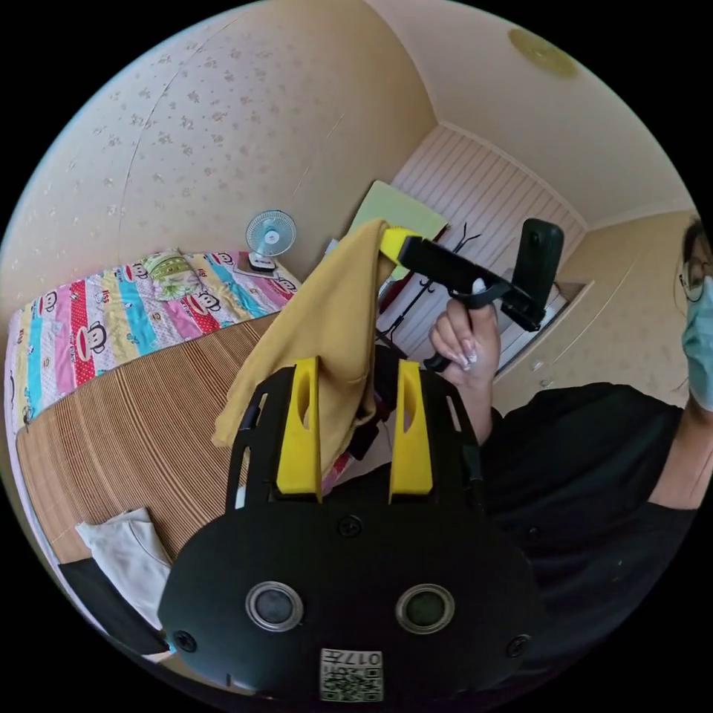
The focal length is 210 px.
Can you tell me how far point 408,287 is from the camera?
7.627 feet

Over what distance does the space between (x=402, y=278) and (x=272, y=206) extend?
1514 millimetres

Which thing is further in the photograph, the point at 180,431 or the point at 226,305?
the point at 226,305

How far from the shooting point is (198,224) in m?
0.97

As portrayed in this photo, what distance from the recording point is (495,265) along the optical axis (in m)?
1.96

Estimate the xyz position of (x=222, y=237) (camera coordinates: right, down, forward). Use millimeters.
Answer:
(-1053, -971, 1208)

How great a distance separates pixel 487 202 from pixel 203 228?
2816 millimetres

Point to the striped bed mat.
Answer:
[141, 439]

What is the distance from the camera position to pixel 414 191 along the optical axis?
1.97 metres

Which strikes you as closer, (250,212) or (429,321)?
(250,212)

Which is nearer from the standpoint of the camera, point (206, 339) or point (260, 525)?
point (260, 525)

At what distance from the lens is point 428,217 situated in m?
1.86

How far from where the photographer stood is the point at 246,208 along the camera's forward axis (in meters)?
1.18

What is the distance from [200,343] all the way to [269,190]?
131.2cm

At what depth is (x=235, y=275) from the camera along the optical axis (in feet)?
4.12

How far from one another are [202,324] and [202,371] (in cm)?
30.7

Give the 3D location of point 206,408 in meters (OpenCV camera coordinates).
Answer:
(-0.582, 0.164, 0.651)

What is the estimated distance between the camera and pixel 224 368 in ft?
2.70
